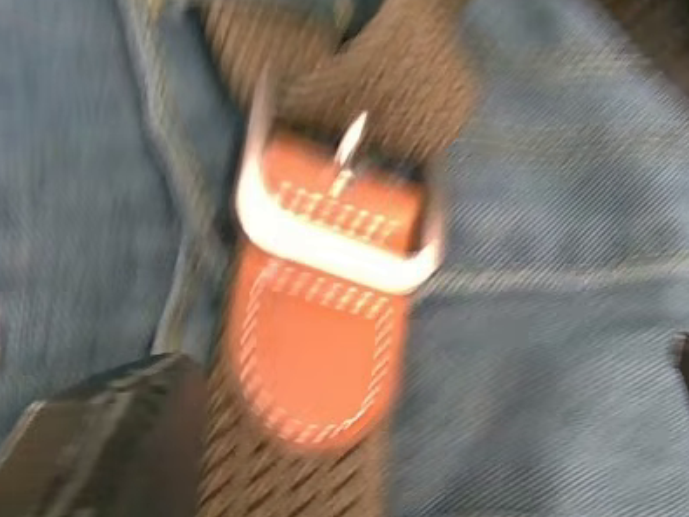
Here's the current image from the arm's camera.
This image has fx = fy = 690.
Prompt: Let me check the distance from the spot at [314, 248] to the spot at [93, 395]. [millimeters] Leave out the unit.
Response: 56

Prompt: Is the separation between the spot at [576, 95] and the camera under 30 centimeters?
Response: yep

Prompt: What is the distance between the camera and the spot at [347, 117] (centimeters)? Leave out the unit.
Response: 13.4

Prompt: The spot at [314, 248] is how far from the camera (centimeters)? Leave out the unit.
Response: 12.4

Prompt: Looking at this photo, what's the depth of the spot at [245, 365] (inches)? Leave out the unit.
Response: 4.5

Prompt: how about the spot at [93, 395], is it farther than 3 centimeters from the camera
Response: yep

